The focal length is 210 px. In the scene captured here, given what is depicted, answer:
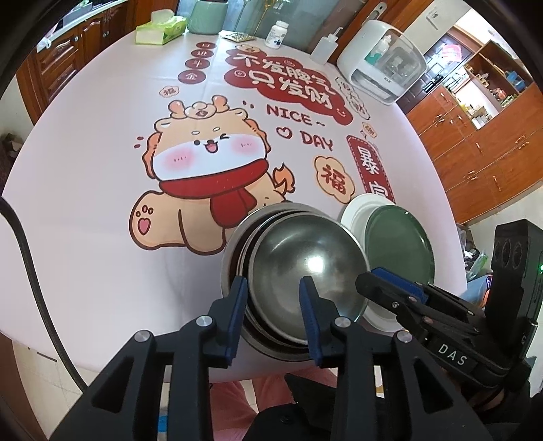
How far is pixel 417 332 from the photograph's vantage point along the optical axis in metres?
0.090

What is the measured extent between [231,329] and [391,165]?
20.38 inches

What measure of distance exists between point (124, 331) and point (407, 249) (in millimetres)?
406

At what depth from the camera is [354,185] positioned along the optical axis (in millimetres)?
340

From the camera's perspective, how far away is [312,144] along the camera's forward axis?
33.8 centimetres

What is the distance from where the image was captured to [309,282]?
0.108m

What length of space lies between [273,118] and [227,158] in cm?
13.2

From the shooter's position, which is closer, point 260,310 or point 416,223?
point 260,310

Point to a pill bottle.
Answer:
(277,34)

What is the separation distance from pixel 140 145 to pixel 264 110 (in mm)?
219

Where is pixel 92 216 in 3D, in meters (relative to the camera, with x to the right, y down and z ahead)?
(-0.201, -0.016, 0.172)

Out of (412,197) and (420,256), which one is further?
(412,197)

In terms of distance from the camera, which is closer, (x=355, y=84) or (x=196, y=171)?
(x=196, y=171)

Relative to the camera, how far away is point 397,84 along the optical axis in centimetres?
51.0

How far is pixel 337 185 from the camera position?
323 mm

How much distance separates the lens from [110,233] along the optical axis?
17.7cm

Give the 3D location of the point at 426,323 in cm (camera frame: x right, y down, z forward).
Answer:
(9.1, 5.4, 8.6)

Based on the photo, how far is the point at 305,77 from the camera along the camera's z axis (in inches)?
17.74

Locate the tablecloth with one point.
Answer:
[85, 170]

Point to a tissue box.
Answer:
(161,29)
